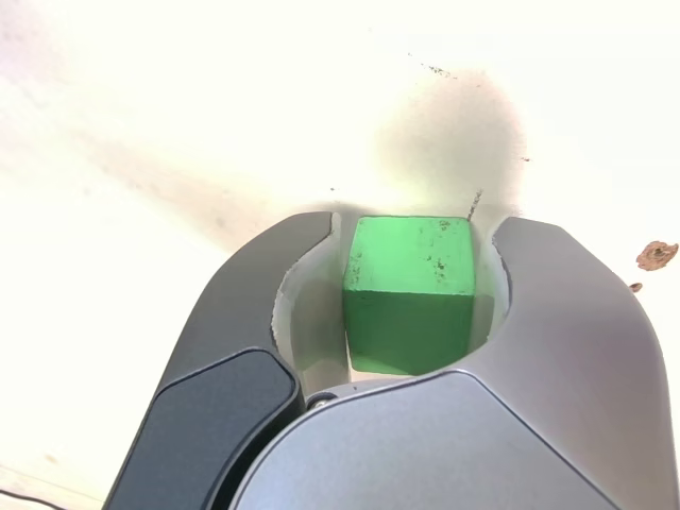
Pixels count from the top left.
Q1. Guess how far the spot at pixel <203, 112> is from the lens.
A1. 15.3 cm, roughly.

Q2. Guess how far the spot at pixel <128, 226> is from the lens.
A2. 19.2 cm, roughly.

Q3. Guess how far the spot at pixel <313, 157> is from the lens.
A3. 15.3 cm, roughly.

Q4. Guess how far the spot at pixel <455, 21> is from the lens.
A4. 12.1 cm, roughly.

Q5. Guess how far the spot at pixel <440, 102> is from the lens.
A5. 13.3 cm, roughly.

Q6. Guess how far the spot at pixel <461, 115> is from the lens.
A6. 13.4 cm, roughly.

